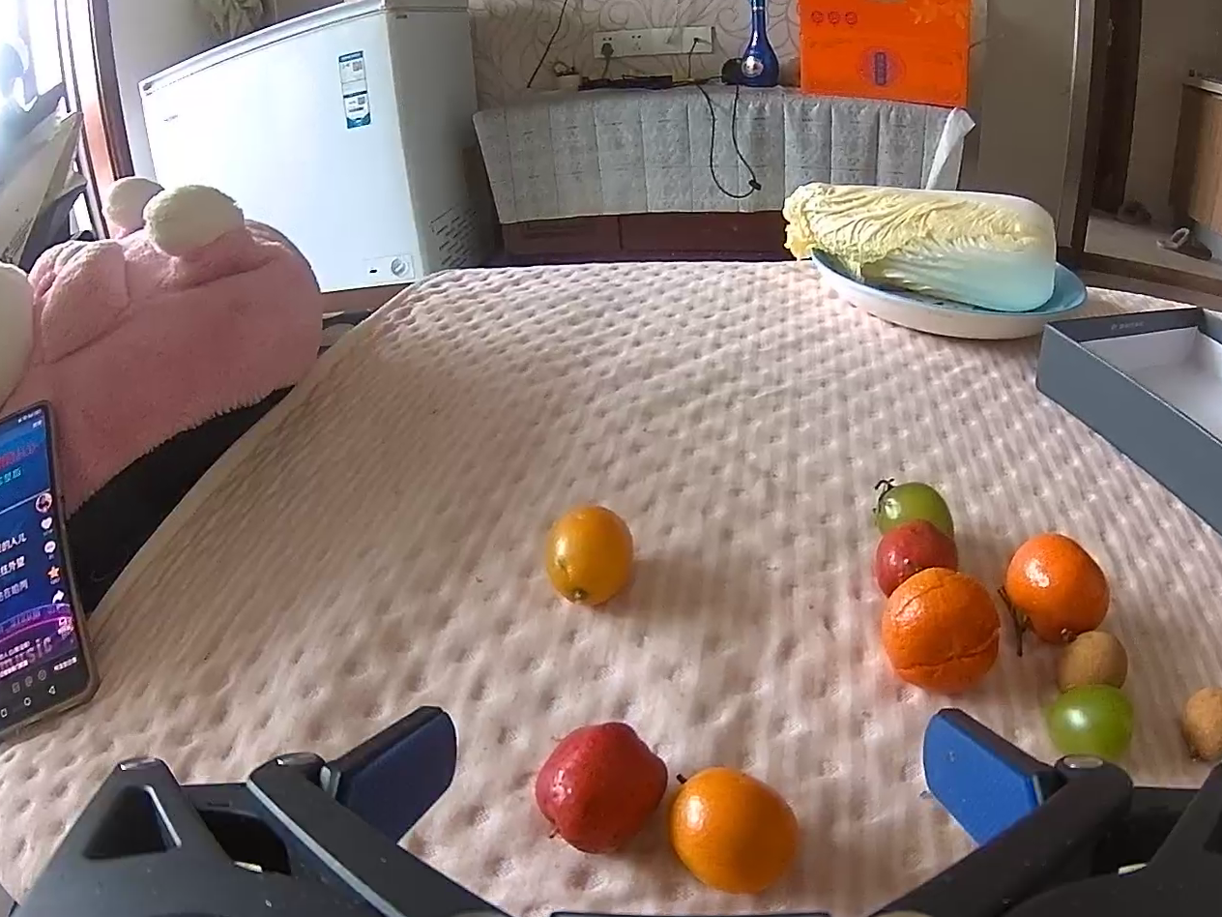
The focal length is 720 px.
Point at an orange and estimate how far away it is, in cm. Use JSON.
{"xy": [733, 828], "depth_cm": 16.7}
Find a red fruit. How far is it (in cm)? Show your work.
Position in the image: (598, 788)
Edges: (558, 744), (640, 827)
Size in the image = sqrt((640 - 558)^2 + (827 - 744)^2) = 117 px
Actual size: about 3.1 cm
Depth = focal length * actual size / size in the image = 720 * 3.1 / 117 = 19.1 cm
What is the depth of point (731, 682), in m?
0.233
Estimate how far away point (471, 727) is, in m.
0.220
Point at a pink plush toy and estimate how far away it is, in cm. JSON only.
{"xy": [142, 335], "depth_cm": 29.3}
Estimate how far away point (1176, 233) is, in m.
2.403
